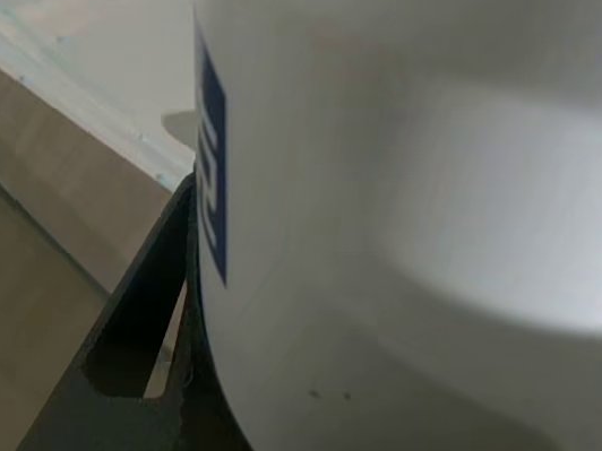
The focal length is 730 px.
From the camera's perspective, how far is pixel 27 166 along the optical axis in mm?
704

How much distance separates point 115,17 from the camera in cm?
25.8

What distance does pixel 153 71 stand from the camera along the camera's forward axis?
0.866 ft

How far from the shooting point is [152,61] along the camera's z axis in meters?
0.262

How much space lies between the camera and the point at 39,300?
2.522 ft

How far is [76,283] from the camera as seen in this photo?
74.4 centimetres

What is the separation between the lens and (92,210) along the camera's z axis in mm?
694
